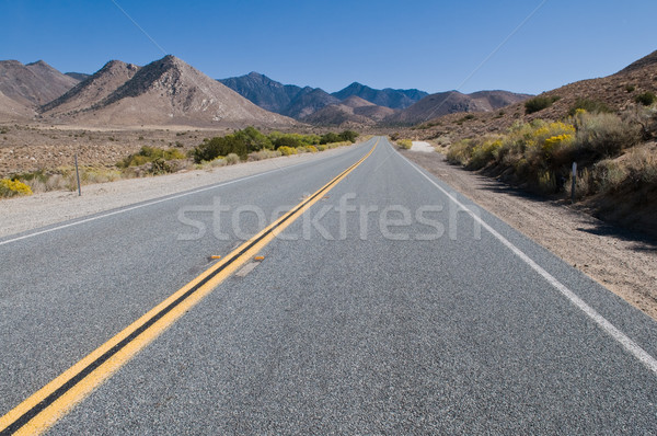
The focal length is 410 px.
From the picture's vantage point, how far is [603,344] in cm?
329

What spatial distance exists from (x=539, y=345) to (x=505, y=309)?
70cm

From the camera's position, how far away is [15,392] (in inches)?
104

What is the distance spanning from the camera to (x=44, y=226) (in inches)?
310

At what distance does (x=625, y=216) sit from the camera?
841 cm

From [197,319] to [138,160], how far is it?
96.3 feet

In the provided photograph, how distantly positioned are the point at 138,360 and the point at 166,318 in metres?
0.70

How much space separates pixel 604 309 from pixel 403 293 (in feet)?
6.41

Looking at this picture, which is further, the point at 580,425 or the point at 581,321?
the point at 581,321

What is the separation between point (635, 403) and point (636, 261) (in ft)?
13.2

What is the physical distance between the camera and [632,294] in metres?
4.48

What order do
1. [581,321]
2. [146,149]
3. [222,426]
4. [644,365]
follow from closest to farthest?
[222,426] < [644,365] < [581,321] < [146,149]

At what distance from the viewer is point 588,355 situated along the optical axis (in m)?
3.12

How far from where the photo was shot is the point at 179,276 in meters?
4.81

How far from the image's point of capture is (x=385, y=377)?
2.83 m

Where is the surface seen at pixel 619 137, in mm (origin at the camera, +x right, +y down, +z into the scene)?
(8523, -2359, 11891)

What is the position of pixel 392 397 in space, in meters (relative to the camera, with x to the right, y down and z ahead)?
(0.41, 1.16, 2.62)

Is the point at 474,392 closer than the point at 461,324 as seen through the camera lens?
Yes

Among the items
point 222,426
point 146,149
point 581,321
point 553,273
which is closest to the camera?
point 222,426

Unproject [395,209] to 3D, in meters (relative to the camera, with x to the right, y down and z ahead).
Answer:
(1.59, -0.19, 9.58)

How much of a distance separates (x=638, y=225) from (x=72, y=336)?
30.3 feet

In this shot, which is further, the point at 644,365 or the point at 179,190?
the point at 179,190

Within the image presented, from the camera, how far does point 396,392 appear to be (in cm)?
266
